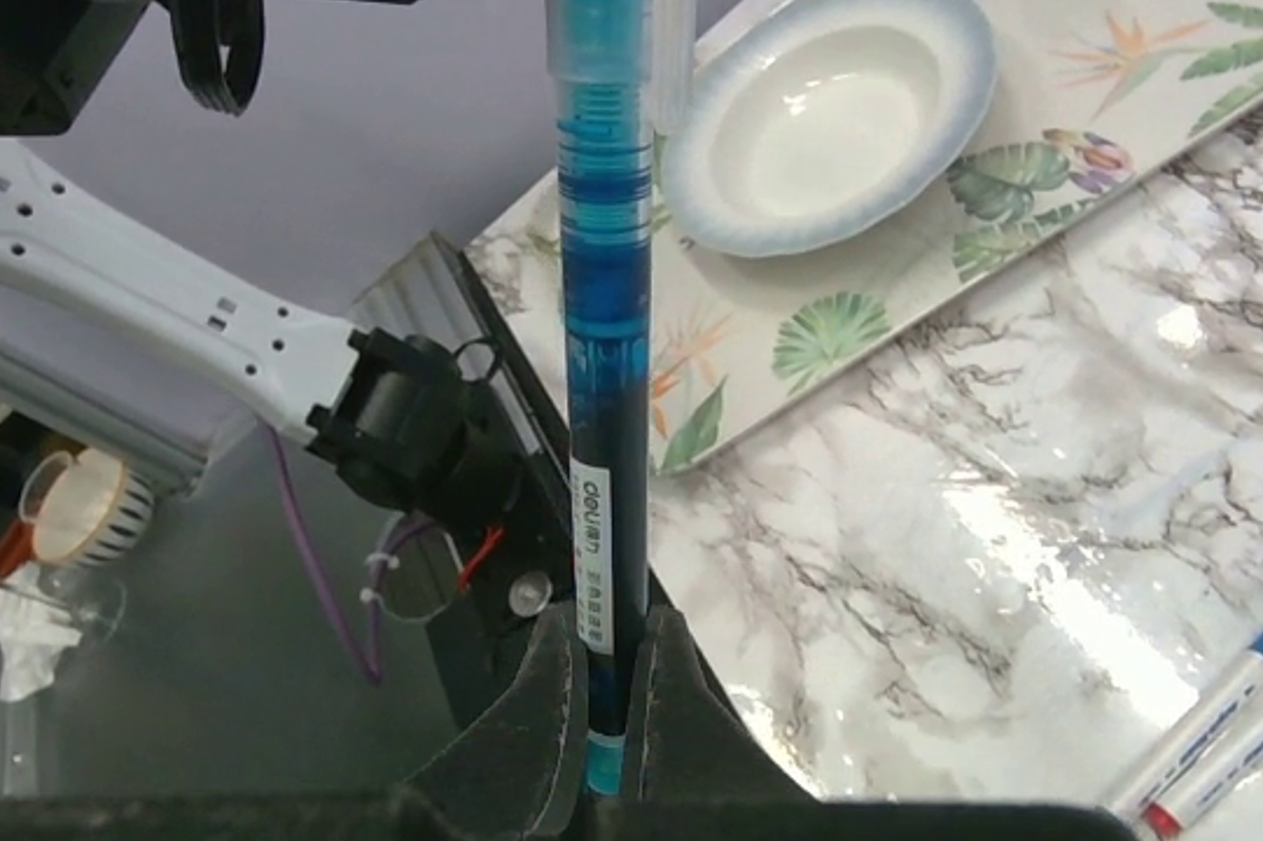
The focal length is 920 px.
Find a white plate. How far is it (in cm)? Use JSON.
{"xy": [846, 103], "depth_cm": 57.2}
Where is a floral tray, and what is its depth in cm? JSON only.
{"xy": [1135, 45], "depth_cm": 50.5}
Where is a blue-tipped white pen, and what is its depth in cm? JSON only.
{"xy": [1250, 671], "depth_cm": 35.2}
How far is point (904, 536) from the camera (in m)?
0.457
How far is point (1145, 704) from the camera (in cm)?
37.4
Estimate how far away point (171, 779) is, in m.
0.648
